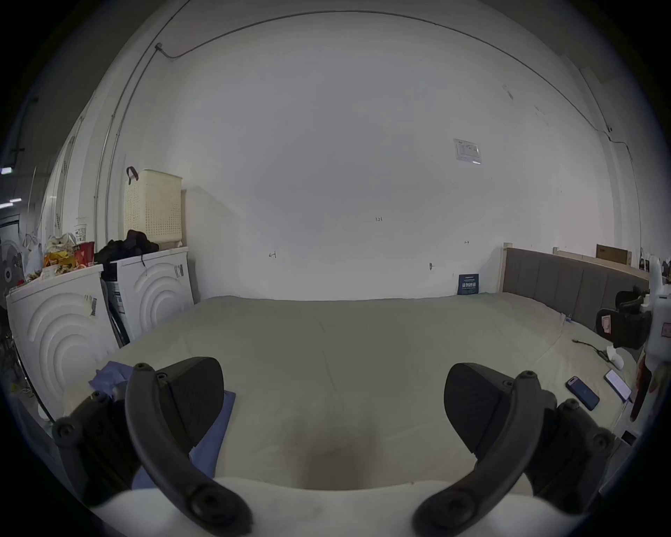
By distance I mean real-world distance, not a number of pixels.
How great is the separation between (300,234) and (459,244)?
0.998 metres

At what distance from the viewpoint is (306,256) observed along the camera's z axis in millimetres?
1158

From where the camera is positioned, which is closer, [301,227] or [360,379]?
[360,379]

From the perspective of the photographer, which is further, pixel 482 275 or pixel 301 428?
pixel 482 275

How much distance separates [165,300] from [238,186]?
2.693ft

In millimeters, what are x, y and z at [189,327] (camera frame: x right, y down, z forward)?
(-649, 256, 700)

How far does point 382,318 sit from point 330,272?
17.49 inches

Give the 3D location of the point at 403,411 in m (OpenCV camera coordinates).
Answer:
(0.150, 0.312, 0.348)

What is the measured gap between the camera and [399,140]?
1.012m

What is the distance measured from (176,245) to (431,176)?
170.9 cm

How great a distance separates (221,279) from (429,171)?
1522 mm

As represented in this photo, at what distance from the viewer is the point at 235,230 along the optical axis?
1.146m

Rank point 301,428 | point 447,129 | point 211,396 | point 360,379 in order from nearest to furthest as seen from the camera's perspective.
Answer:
1. point 211,396
2. point 301,428
3. point 360,379
4. point 447,129

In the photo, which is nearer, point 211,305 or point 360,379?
point 360,379

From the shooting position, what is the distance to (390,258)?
3.742 ft

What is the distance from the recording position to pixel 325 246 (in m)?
1.144

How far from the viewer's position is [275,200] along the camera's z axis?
110.7cm

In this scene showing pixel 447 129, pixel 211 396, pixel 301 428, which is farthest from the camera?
pixel 447 129

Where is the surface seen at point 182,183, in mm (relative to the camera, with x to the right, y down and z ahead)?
(-1137, -642, 1094)

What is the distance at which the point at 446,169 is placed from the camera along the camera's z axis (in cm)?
103.1

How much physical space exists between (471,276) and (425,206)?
1.889ft

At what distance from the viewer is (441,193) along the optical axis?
1063 millimetres

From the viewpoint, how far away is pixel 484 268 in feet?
3.701
